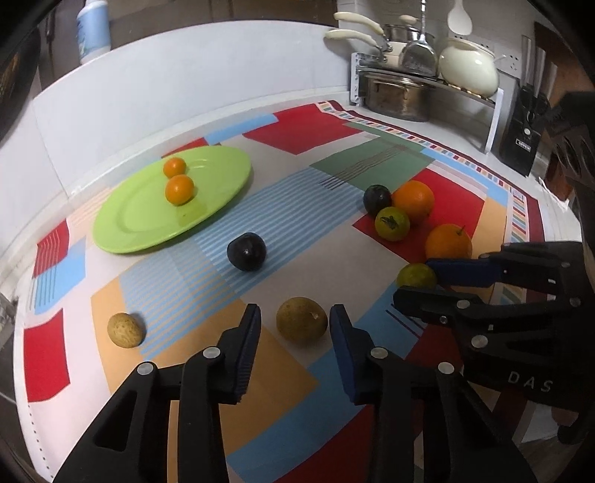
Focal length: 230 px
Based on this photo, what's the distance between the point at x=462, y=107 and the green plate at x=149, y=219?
31.5 in
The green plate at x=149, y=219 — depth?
8.5 in
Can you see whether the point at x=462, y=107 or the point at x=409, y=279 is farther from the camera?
the point at x=462, y=107
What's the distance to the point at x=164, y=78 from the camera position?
9.9 in
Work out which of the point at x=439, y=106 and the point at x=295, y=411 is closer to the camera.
the point at x=295, y=411
